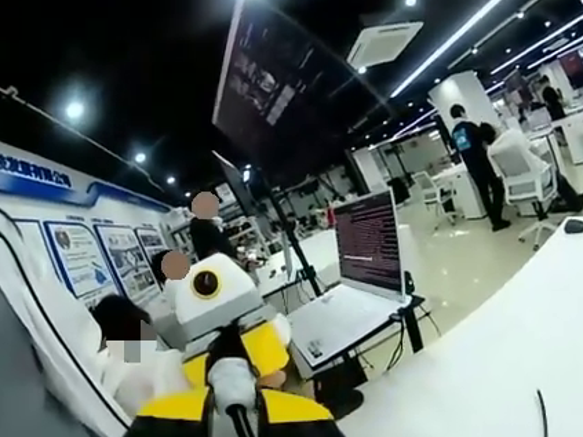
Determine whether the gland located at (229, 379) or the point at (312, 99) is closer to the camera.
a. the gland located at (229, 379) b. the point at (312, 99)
a. the gland located at (229, 379)
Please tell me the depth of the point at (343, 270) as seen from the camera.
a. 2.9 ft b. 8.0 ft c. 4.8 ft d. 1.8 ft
a. 2.9 ft
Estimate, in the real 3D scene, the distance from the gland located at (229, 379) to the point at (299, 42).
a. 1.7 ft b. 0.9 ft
a. 1.7 ft
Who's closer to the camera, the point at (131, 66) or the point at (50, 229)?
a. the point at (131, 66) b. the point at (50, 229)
b. the point at (50, 229)
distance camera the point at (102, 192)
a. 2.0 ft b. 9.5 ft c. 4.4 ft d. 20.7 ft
b. 9.5 ft
